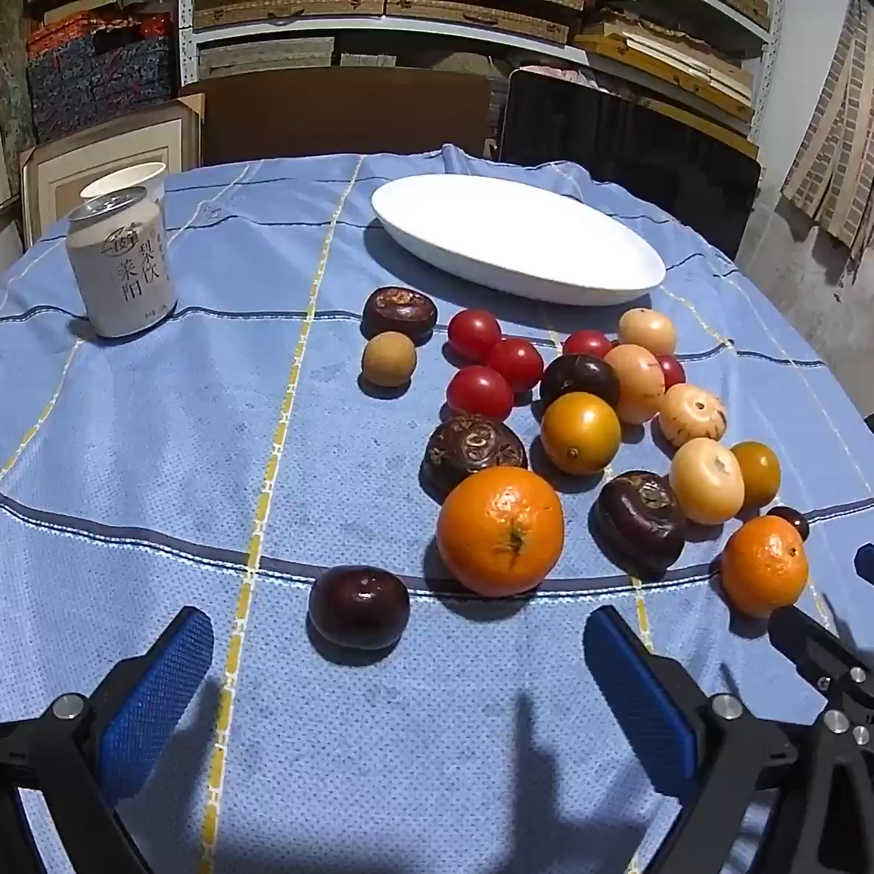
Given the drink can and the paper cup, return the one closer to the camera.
drink can

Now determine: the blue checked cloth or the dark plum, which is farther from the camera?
blue checked cloth

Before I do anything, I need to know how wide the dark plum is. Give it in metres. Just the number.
0.033

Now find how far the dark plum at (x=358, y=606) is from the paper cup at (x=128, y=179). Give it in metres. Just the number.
0.363

